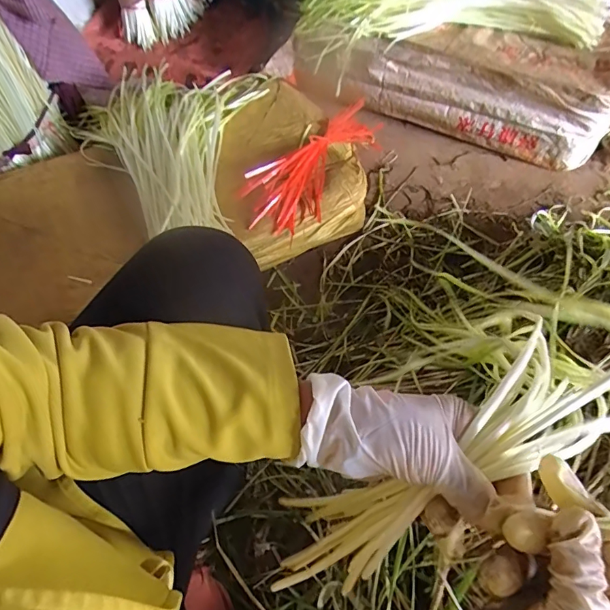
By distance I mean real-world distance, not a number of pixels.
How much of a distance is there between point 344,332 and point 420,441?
1.511 ft

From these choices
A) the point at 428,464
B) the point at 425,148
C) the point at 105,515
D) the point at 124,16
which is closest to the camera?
the point at 428,464

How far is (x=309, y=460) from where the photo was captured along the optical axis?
285mm

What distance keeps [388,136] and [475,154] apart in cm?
19.2

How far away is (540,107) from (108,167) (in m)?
0.800

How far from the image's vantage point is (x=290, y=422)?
27.8 centimetres

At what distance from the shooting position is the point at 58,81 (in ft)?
2.937

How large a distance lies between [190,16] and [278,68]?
39.0 cm

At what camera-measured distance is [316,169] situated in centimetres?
75.4

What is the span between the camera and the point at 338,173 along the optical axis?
2.474ft

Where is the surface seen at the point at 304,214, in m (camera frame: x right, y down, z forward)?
(-0.001, -0.147, 0.717)

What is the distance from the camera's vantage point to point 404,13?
2.903ft

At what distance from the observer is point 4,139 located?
785 millimetres

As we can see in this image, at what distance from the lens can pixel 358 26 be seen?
2.924 ft

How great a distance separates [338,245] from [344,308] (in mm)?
147

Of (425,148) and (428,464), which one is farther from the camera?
(425,148)

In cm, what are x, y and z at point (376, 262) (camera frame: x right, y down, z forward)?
(13.2, -7.8, 81.6)

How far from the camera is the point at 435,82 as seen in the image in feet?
2.885

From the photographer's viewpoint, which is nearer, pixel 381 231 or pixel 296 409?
pixel 296 409

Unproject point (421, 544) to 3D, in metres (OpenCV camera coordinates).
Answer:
(0.121, 0.248, 0.461)

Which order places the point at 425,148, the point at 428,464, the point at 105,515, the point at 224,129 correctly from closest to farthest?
the point at 428,464 < the point at 105,515 < the point at 224,129 < the point at 425,148

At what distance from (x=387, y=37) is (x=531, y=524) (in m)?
0.926

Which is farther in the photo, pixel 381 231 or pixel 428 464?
pixel 381 231
